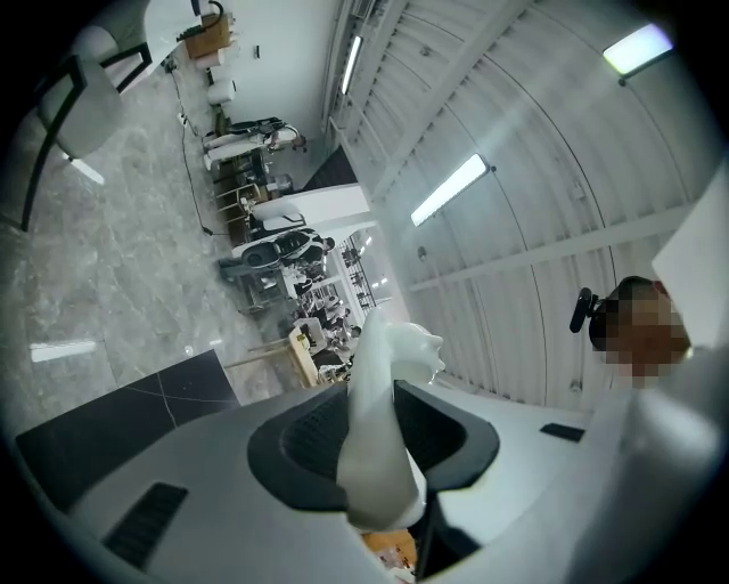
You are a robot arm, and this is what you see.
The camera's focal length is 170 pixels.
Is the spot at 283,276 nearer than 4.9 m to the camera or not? Yes.
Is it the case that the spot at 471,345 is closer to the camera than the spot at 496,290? No.
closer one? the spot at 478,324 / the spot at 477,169 The spot at 477,169, I think.
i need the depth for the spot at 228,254 About 2.15 m.
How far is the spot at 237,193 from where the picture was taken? Approximately 2.07 m.
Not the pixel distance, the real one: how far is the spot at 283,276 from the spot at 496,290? Roughly 2.70 m in a straight line.
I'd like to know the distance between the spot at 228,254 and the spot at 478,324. It comes to 3.71 m.
